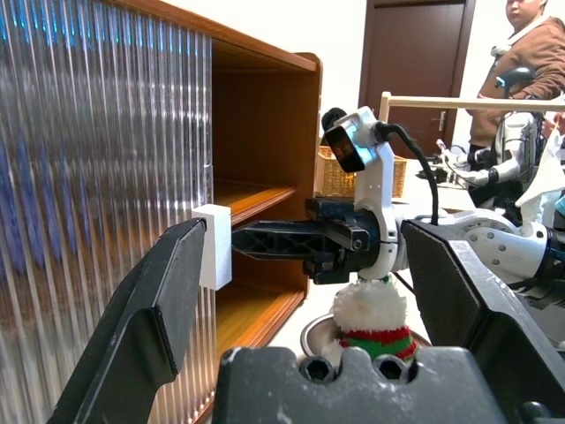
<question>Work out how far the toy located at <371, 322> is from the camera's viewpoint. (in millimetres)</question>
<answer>301 mm</answer>
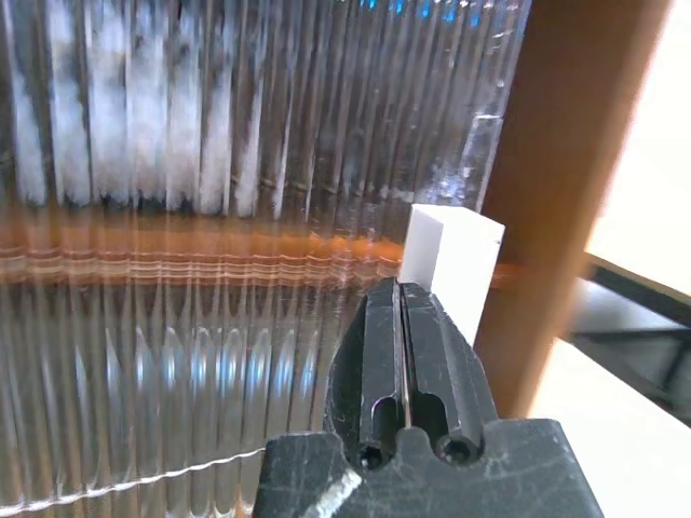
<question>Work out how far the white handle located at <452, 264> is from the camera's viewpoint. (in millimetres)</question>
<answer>111 mm</answer>
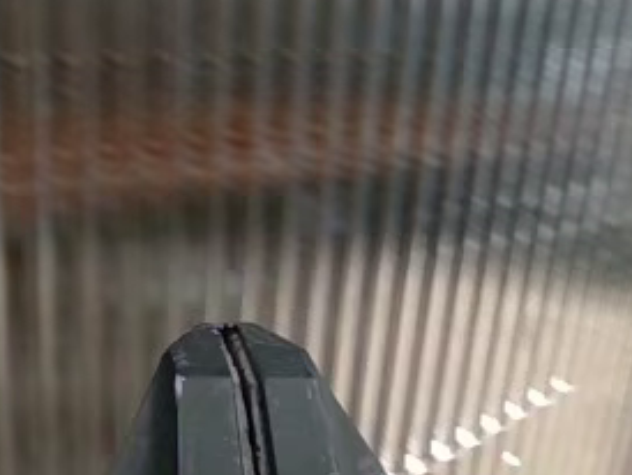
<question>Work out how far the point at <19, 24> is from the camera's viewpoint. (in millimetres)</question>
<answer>116 mm</answer>
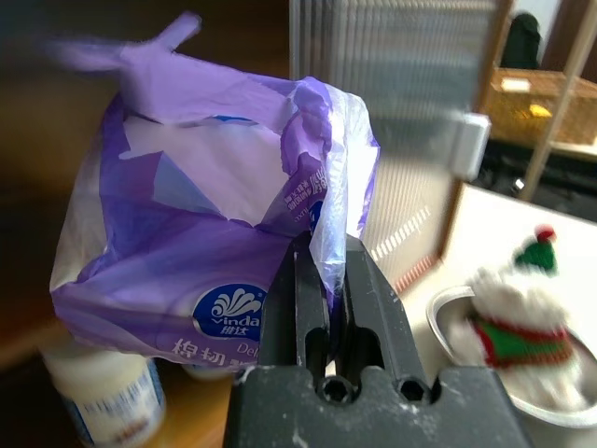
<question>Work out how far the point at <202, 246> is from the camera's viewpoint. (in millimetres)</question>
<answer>120 mm</answer>
